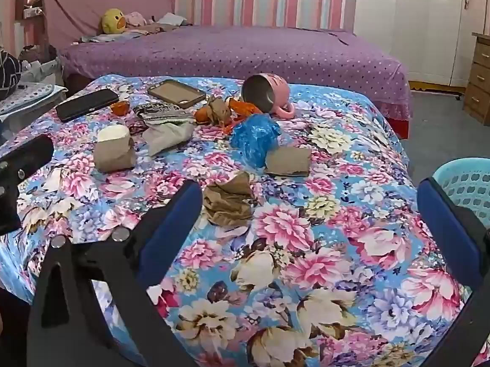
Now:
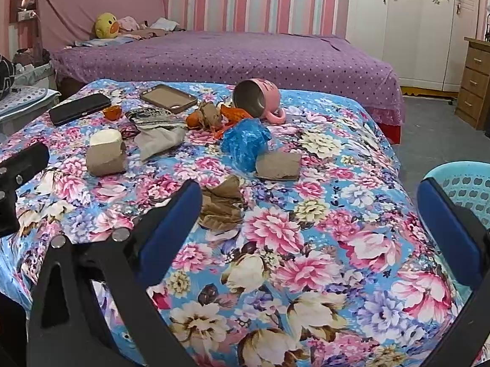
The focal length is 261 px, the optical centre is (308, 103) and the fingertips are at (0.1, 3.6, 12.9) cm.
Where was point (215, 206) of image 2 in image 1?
[224, 203]
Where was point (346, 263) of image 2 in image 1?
[356, 260]
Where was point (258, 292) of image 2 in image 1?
[268, 289]
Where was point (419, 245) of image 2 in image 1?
[428, 242]
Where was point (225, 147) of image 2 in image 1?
[235, 142]
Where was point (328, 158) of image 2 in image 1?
[338, 154]
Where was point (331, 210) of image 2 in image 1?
[341, 206]
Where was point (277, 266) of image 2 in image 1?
[287, 263]
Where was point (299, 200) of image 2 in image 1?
[310, 196]
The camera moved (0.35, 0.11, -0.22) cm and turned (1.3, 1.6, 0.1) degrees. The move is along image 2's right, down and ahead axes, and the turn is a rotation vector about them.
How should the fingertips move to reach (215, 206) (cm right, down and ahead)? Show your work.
Same point in image 1: (224, 203)
Lens distortion: too large to triangulate
Depth by eye ~ 21.8 cm
Right of the camera ~ -8.7 cm
Down from the camera ~ 9.6 cm
Offset = (right, down, depth) - fingertips = (-8.7, 9.6, 21.8) - (0.1, 3.6, 12.9) = (-8.8, 6.0, 8.9) cm
Between the fingers? no
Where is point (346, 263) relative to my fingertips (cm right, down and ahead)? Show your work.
Same point in image 1: (356, 260)
Lens distortion: too large to triangulate
Depth by eye ~ 19.7 cm
Right of the camera ~ 3.3 cm
Down from the camera ~ 14.1 cm
Offset = (right, down, depth) - fingertips = (3.3, 14.1, 19.7) - (0.1, 3.6, 12.9) = (3.2, 10.5, 6.8) cm
Between the fingers? no
